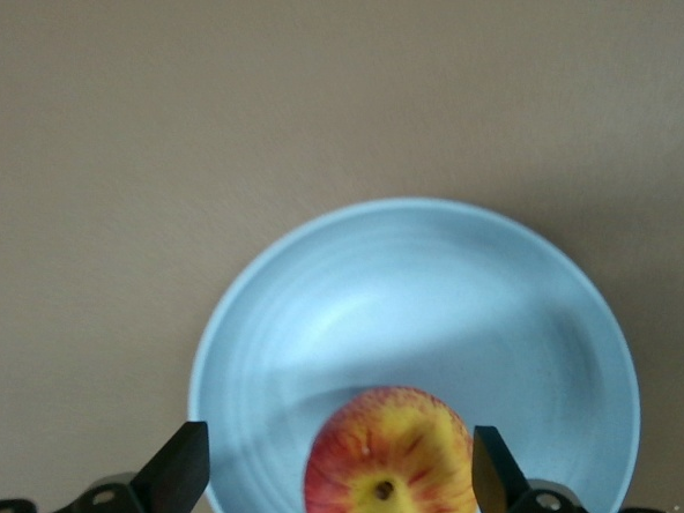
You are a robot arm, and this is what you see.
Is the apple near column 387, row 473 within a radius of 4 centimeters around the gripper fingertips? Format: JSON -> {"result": true}
